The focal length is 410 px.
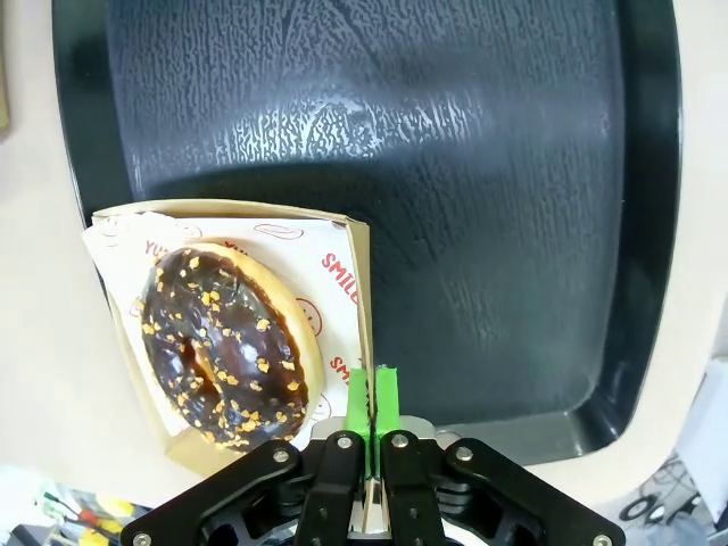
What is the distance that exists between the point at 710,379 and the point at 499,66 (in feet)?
5.791

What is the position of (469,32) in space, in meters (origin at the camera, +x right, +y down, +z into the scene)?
(0.044, -0.107, 0.150)

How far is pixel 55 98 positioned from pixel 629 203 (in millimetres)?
319

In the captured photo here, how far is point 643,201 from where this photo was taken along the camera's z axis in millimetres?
165

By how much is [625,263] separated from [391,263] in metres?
0.123

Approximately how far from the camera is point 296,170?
18.0cm

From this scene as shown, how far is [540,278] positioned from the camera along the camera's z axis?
0.194 metres

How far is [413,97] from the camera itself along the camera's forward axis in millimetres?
164

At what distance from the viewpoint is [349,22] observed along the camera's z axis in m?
0.152

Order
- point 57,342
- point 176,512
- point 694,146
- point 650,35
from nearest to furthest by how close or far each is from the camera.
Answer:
point 176,512
point 650,35
point 694,146
point 57,342

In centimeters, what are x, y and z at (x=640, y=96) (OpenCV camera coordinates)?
(12.8, -8.6, 14.7)

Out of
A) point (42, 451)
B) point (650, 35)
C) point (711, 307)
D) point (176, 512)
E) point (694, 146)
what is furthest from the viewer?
point (42, 451)

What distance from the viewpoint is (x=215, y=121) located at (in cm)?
17.2

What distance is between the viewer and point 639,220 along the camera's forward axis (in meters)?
0.170

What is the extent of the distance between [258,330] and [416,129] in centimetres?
10.7

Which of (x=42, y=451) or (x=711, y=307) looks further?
(x=42, y=451)

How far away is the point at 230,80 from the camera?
0.539 ft

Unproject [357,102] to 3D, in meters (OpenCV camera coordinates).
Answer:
(-0.003, -0.077, 0.166)

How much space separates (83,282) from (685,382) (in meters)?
0.413

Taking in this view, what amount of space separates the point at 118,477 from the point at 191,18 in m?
0.377

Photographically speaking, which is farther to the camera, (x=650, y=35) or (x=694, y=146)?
(x=694, y=146)

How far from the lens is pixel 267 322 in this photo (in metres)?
0.137

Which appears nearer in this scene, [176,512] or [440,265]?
[176,512]
